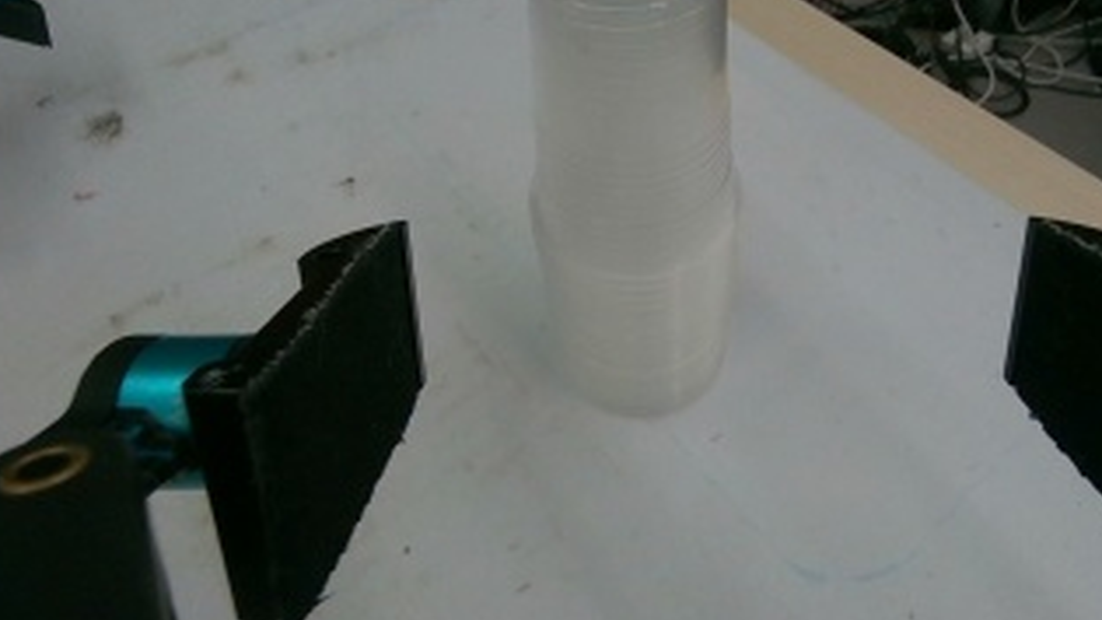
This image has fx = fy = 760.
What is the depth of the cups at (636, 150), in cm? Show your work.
Actual size: about 5.5 cm
Opposite edges: (536, 152), (728, 149)
Size in pixels = sqrt((728 - 536)^2 + (152 - 149)^2) = 192 px
Distance from the camera = focal length * actual size / size in pixels = 760 * 5.5 / 192 = 21.8 cm
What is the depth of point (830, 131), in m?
0.391
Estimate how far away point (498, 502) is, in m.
0.276
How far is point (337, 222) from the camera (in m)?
0.366
